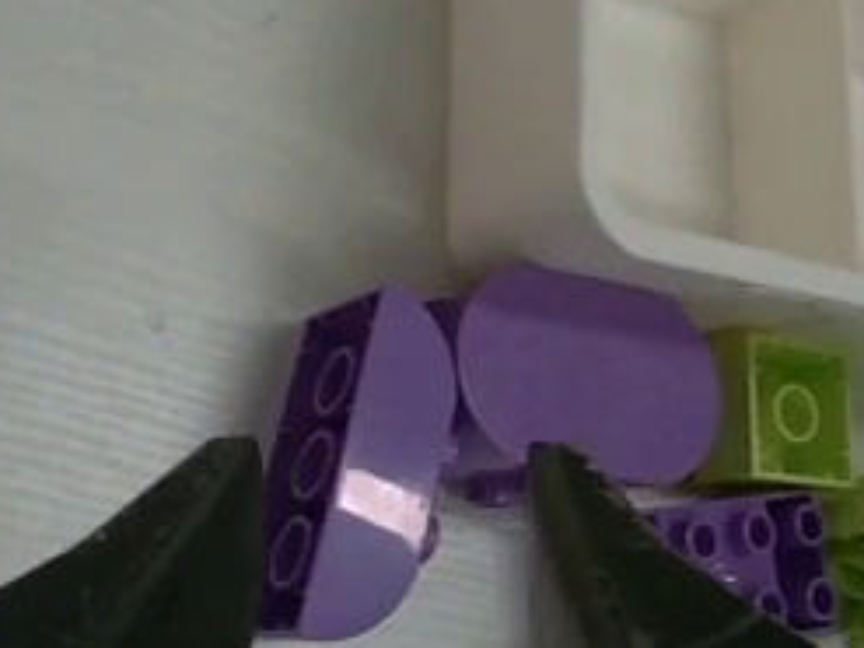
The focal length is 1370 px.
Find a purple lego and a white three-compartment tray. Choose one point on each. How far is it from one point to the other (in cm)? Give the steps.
Purple lego: at (369, 404), depth ≈ 23.4 cm
White three-compartment tray: at (764, 89), depth ≈ 32.7 cm
Offset in the image plane ≈ 11.2 cm
Depth offset = 32.7 - 23.4 = 9.3 cm
Straight-line distance = sqrt(offset in the image plane^2 + depth offset^2) = sqrt(11.2^2 + 9.3^2) = 14.6 cm
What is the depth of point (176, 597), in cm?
10.6
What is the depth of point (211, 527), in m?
0.12
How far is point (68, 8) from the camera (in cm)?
25.2
